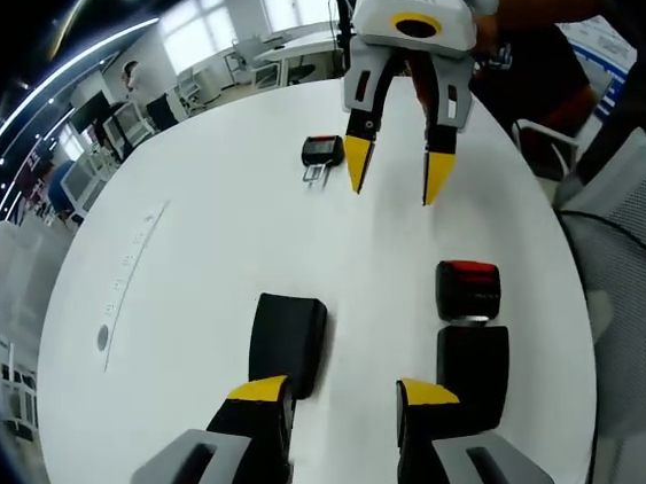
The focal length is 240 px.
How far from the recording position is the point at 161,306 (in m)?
0.218

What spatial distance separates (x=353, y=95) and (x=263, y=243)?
159 mm

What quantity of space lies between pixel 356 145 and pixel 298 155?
0.157 meters

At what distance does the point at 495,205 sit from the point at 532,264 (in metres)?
0.076

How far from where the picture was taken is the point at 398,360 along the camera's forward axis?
0.497ft

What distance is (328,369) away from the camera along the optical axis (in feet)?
0.518

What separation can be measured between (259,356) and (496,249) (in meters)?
0.219

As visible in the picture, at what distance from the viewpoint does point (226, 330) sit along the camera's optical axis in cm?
19.0

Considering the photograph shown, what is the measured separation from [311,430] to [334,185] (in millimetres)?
236

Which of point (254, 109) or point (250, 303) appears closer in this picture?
point (250, 303)

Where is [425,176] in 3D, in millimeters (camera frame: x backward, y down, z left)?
(-173, -53, -78)

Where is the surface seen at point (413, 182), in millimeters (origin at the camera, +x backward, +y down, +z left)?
(-248, -66, -98)

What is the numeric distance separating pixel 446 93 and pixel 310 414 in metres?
0.254

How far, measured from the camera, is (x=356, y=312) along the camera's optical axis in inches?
7.06

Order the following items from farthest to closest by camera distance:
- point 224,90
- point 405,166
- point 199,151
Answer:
point 224,90, point 199,151, point 405,166

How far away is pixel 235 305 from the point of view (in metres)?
0.203

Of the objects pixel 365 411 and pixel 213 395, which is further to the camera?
pixel 213 395

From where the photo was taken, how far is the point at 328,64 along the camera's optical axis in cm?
223.2

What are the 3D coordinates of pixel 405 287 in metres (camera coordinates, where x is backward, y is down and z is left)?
(-0.183, 0.036, -0.065)

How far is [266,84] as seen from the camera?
2.174 metres

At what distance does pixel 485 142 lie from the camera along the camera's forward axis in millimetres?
278

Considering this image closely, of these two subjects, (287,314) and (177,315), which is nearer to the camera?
(287,314)

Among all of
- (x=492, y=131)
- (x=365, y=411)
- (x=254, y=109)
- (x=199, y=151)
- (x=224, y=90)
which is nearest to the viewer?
(x=365, y=411)
